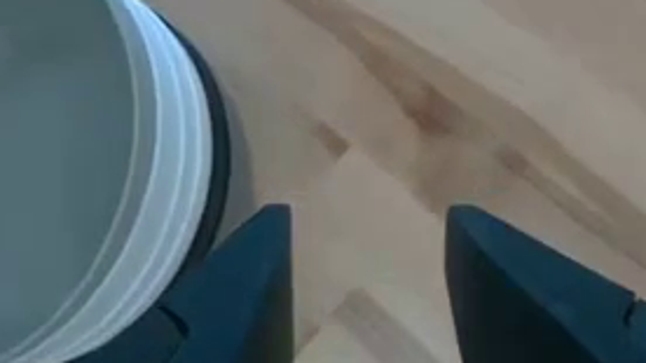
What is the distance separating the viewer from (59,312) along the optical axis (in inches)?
9.59

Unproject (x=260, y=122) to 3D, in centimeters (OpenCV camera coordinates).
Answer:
(-3.0, -2.9, 37.1)

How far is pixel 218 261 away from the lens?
86mm

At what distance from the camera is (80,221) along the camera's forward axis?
1.044 feet

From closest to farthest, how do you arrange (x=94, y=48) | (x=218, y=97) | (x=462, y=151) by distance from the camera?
(x=94, y=48), (x=462, y=151), (x=218, y=97)

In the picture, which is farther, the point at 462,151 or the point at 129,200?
the point at 462,151

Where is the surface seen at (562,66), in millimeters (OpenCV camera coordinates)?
(105, -51, 332)

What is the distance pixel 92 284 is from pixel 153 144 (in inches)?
1.95

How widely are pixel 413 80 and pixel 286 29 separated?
0.07m

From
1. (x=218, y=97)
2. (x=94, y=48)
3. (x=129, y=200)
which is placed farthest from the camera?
(x=218, y=97)

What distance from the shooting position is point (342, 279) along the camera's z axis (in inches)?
13.68

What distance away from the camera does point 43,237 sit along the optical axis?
12.62 inches

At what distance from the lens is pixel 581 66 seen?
0.33 meters

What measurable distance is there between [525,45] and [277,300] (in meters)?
0.28

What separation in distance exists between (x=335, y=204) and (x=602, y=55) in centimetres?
13.5

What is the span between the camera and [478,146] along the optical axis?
1.109 feet

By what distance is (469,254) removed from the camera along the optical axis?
3.81 inches

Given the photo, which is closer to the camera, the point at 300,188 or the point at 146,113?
the point at 146,113

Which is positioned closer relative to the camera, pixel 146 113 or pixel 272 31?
pixel 146 113

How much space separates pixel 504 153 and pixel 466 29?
0.199ft

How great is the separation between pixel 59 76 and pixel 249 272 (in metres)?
0.27

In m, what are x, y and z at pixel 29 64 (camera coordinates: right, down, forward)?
(-0.126, -0.051, 0.324)

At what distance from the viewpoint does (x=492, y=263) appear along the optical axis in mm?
89
